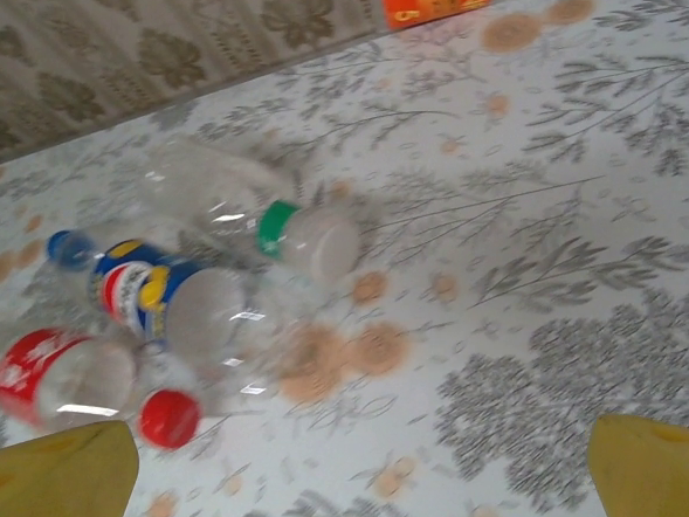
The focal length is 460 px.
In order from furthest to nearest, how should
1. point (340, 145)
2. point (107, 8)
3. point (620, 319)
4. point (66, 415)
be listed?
point (107, 8) → point (340, 145) → point (66, 415) → point (620, 319)

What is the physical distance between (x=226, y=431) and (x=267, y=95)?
27.7cm

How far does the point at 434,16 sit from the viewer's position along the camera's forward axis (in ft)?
1.117

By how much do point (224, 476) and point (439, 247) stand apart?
0.584 feet

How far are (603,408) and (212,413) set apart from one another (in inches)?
8.33

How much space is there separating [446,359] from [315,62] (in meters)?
0.285

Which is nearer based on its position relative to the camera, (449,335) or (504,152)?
(449,335)

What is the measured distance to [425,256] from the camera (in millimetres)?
267

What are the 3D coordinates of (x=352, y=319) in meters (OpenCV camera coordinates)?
(0.005, 0.036, 0.267)

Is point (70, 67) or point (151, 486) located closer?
point (151, 486)

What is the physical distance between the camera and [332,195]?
0.317 meters

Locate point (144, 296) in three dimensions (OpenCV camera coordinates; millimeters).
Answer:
(-112, 21, 258)

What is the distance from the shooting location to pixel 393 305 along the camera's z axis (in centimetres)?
26.1

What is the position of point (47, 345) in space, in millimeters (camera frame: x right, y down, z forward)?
(-178, 52, 275)

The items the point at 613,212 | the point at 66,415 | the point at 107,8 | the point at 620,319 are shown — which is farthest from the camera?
the point at 107,8

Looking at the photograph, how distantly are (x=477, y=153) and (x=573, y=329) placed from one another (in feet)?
0.408

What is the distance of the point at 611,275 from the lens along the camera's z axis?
22.1 cm

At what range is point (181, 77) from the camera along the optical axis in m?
0.472

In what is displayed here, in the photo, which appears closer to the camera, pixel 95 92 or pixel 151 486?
pixel 151 486

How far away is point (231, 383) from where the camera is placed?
0.272m

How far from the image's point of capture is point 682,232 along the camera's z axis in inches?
8.52

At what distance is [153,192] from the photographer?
12.41 inches

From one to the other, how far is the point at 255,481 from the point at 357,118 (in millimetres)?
252
